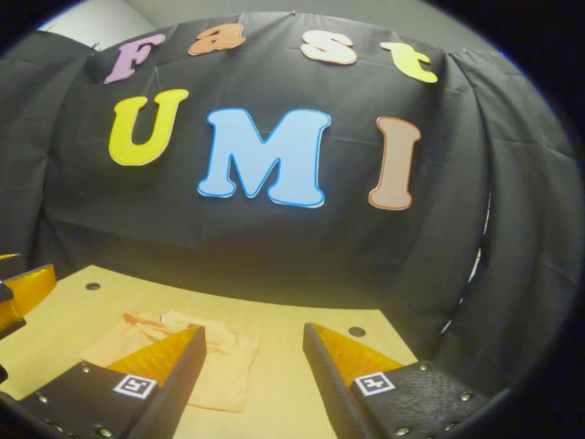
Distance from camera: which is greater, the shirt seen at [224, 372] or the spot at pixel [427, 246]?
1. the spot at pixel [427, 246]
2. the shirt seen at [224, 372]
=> 1.
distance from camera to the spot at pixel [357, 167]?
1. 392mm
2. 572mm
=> 2.
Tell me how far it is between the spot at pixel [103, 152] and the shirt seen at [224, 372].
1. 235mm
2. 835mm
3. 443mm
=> 2.
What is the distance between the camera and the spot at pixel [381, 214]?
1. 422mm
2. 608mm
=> 2.
